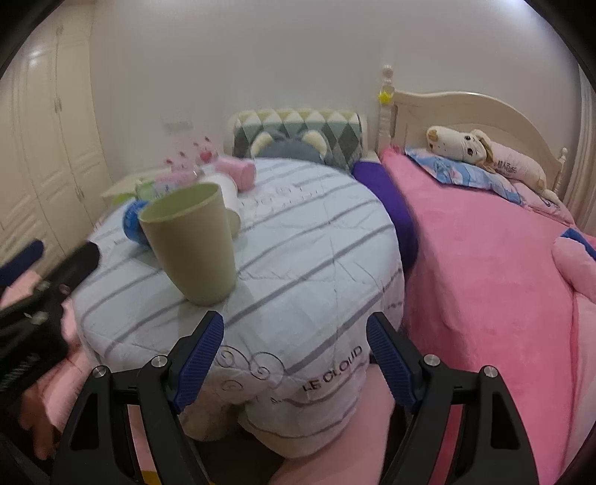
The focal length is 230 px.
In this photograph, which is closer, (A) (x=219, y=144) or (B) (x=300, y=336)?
(B) (x=300, y=336)

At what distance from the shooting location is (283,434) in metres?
0.215

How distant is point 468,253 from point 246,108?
1.320 metres

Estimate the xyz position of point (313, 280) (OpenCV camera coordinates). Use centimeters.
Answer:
(2.0, 2.5, 23.5)

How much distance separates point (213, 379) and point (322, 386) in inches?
3.89

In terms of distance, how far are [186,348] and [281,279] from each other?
161mm

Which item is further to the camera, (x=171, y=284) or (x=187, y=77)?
(x=187, y=77)

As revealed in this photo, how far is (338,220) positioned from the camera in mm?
323

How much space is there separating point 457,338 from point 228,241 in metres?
0.454

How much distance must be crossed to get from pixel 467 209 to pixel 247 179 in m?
0.746

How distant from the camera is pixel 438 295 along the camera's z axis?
46.5 cm

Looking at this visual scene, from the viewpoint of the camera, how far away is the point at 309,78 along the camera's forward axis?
0.981 meters

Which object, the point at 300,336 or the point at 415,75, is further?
the point at 415,75

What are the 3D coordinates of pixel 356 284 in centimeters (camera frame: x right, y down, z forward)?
(6.5, 3.0, 23.1)

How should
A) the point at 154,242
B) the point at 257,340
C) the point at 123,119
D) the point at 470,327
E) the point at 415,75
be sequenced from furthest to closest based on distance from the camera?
the point at 123,119 > the point at 415,75 > the point at 470,327 > the point at 257,340 > the point at 154,242

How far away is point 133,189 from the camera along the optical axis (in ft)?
4.006

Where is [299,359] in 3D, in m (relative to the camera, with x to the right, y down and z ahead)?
(0.005, 0.087, 0.179)

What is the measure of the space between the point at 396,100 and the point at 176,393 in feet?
4.479

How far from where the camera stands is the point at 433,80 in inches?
32.61

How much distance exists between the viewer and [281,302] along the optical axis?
214mm

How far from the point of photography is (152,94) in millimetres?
1081

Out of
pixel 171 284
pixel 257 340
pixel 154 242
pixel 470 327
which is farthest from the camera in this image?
pixel 470 327

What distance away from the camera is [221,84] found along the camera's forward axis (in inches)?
41.24
